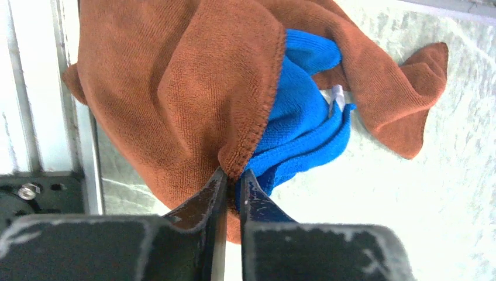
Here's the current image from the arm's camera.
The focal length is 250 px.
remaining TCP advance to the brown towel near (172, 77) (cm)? 3.5 cm
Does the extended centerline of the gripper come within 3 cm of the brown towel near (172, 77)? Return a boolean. false
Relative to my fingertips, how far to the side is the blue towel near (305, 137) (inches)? right 1.7 in
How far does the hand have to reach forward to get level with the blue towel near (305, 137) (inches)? 1.0 in
